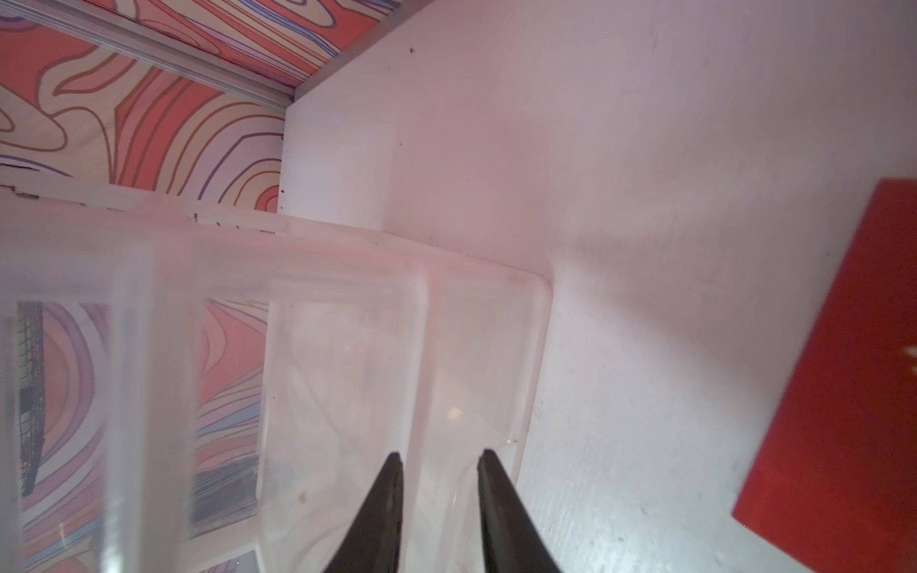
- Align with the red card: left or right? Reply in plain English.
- Measured against the claw, the red card lies right.
